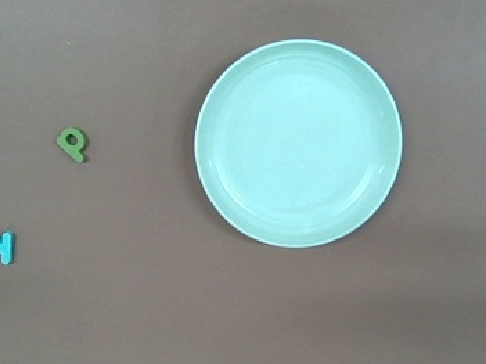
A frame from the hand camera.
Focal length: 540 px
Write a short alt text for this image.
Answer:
A pale mint plate on a brown surface with two small letter-shaped pieces to its left.
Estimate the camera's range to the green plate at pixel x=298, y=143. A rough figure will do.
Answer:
53 centimetres
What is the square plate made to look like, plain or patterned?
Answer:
The plate is round, and it's plain.
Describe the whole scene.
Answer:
An empty, round, light blue-green plate sits on a plain brownish surface. To its left is a small green letter-shaped piece, and a bright blue piece is partly cut off at the left edge of the photo.
